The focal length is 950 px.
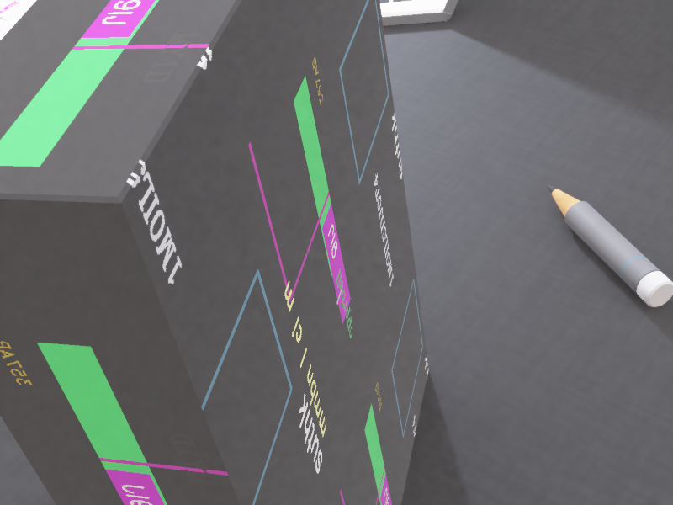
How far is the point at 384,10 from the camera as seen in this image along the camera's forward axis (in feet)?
2.479

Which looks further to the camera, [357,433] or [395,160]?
[395,160]

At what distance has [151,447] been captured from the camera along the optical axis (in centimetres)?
22.4

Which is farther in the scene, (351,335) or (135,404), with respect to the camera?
(351,335)

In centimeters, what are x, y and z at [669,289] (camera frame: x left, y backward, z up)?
(-17.3, -49.3, -1.9)

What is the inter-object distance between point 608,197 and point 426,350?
6.65 inches

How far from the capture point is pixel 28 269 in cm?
18.8

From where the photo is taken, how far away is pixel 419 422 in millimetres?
468

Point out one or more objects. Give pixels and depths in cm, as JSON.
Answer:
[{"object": "marker", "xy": [615, 250], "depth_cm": 51.3}]

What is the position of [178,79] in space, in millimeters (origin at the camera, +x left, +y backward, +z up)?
(33, -196, 36)

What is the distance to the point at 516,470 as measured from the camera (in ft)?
1.442

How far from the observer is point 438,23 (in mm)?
751

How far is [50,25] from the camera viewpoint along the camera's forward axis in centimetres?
22.4

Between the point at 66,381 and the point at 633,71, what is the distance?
1.788ft

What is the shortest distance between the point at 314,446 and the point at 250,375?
66 millimetres

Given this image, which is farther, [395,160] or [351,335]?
[395,160]

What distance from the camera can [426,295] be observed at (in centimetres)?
53.2
